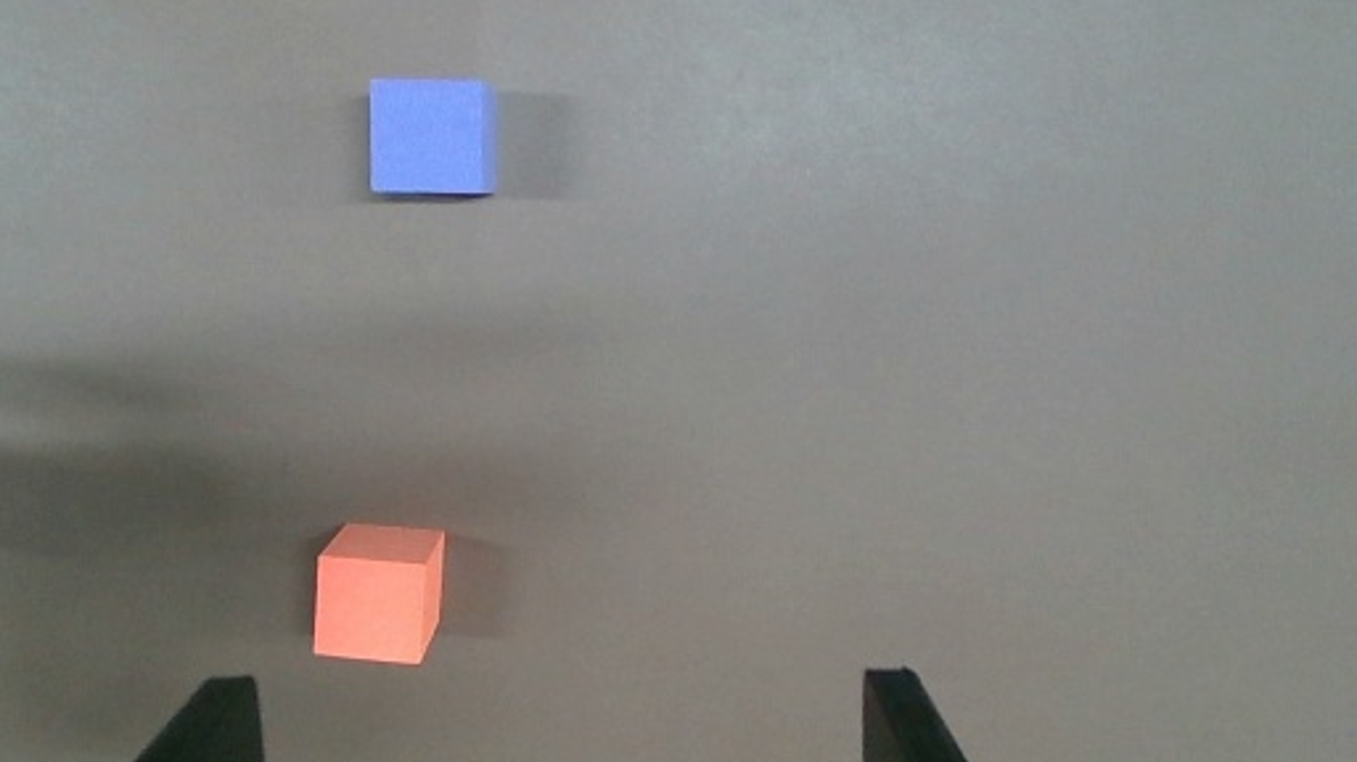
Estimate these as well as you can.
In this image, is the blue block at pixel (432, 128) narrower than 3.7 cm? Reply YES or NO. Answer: NO
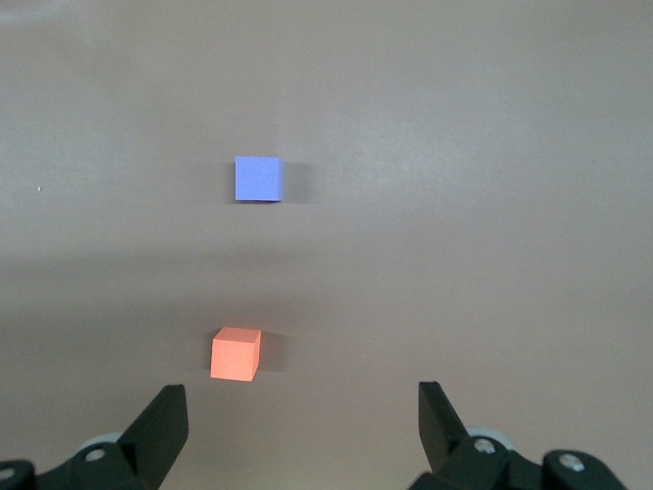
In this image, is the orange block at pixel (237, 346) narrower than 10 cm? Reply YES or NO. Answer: YES
